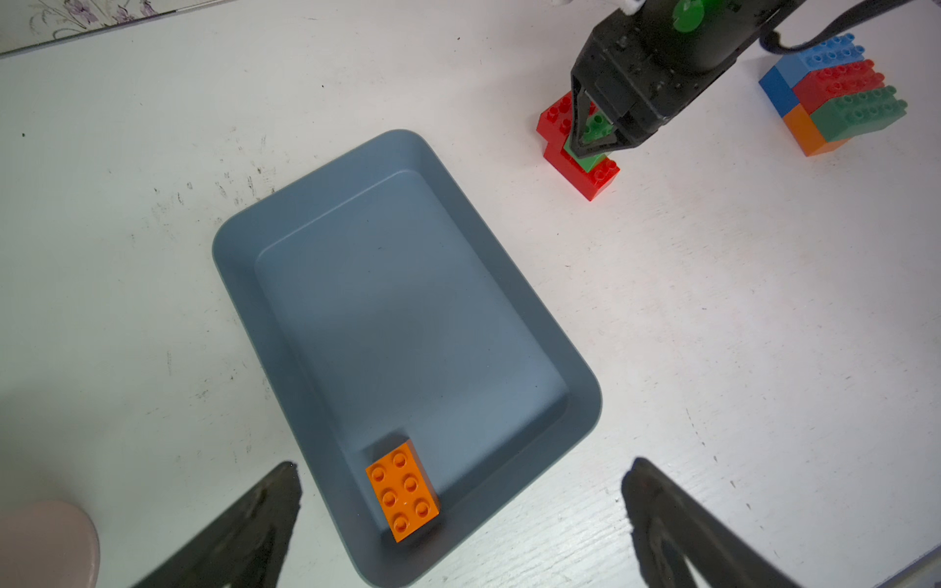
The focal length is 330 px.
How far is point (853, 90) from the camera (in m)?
0.306
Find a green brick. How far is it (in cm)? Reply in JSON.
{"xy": [854, 117], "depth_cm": 29.8}
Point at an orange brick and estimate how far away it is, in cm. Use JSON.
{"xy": [407, 495], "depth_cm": 22.0}
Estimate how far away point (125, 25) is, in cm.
39.1
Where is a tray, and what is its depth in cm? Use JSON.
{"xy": [407, 337], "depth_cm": 27.1}
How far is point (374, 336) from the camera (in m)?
0.271
